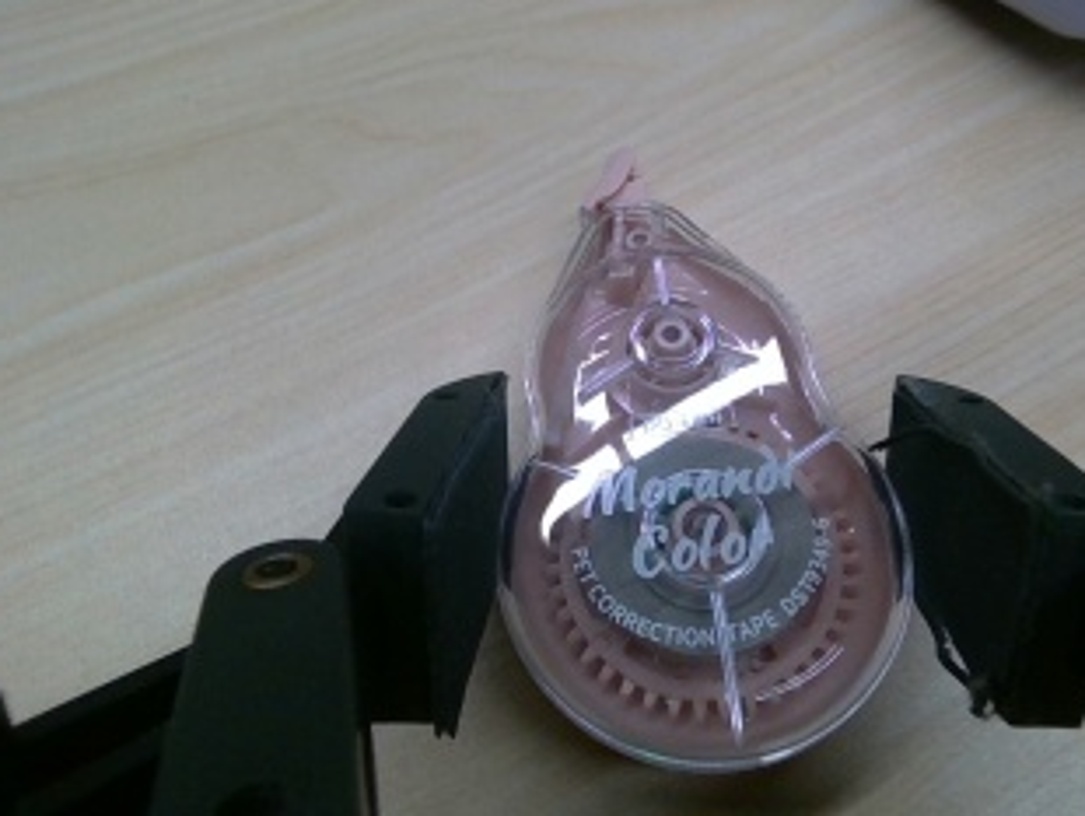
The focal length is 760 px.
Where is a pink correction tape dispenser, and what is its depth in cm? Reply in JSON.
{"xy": [705, 586], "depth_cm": 8.1}
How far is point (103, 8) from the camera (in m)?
0.173
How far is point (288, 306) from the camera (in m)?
0.135
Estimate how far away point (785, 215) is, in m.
0.145
